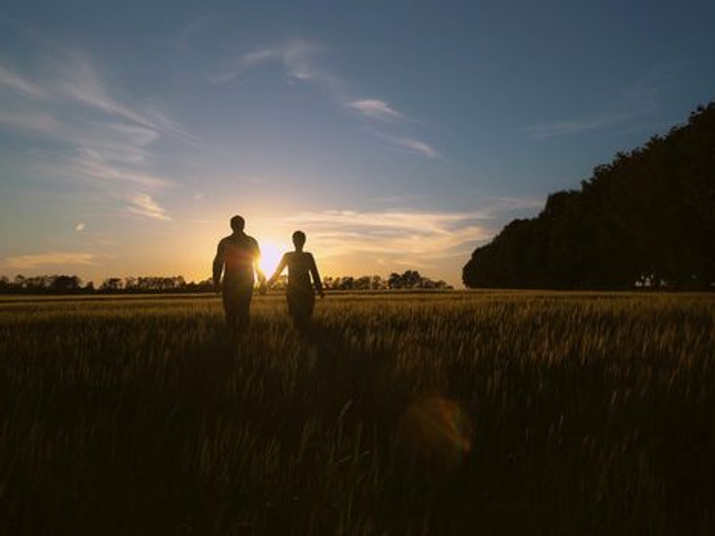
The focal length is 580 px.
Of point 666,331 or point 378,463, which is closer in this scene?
point 378,463

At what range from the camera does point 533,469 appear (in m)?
3.29

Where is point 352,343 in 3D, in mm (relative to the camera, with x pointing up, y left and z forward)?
(-1060, 75, 8168)

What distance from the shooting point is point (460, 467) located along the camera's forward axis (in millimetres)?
3330

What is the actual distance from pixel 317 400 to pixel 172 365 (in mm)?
2184

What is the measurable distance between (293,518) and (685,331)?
8649 mm

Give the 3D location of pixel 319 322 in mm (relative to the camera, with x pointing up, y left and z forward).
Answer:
(-1186, 850, 12690)

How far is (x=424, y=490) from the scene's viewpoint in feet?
9.67

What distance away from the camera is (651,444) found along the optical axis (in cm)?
366

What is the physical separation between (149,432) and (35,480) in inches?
42.5

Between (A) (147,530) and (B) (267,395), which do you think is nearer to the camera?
(A) (147,530)

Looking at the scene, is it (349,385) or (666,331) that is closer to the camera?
(349,385)

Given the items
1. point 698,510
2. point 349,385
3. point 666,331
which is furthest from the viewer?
point 666,331

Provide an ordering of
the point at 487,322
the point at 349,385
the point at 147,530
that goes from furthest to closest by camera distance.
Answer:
1. the point at 487,322
2. the point at 349,385
3. the point at 147,530

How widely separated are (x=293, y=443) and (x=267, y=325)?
8546mm

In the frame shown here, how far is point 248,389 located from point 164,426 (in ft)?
4.35

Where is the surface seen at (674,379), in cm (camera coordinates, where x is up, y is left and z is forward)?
(-98, -279, 534)

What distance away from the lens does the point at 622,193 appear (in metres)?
58.3

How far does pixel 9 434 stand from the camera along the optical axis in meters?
3.26

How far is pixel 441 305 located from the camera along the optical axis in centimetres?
2016

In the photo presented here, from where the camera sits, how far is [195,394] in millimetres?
4780

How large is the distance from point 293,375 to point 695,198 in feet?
140

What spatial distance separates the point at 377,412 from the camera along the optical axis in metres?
4.46
